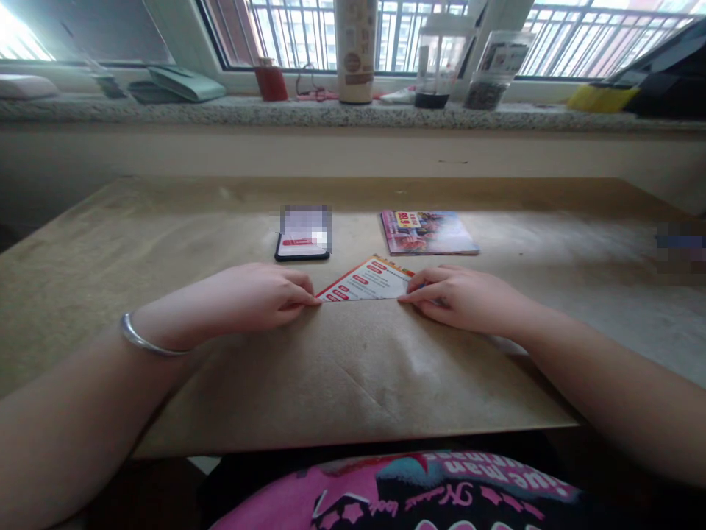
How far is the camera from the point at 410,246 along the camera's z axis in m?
0.367

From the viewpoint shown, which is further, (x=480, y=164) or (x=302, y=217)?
(x=480, y=164)

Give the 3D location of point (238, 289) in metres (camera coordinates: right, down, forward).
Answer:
(-0.094, 0.027, 0.199)

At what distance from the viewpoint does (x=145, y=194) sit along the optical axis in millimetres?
484

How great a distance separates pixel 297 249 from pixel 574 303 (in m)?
0.382

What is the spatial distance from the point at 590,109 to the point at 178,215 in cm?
80.5

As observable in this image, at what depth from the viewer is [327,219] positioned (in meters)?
0.414

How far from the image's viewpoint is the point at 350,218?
1.381 ft

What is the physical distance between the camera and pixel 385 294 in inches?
11.90

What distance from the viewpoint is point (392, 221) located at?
1.355ft

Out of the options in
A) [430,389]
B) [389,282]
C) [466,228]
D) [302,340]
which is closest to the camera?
[430,389]

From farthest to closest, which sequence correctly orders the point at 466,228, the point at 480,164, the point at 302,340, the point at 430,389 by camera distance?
the point at 480,164, the point at 466,228, the point at 302,340, the point at 430,389

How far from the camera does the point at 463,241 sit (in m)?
0.376

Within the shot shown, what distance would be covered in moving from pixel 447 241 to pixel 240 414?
375 mm

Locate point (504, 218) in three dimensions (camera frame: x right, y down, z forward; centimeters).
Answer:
(28.6, -11.8, 43.0)

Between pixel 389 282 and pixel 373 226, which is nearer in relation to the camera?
pixel 389 282

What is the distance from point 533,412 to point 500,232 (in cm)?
33.1

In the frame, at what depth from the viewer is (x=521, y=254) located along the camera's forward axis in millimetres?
354

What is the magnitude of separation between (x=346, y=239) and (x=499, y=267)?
23.5 cm

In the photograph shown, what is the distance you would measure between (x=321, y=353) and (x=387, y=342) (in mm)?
72

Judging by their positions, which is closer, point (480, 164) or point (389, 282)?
point (389, 282)

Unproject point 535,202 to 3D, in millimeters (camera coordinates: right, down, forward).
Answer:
(380, -175, 472)

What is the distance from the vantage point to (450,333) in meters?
0.264
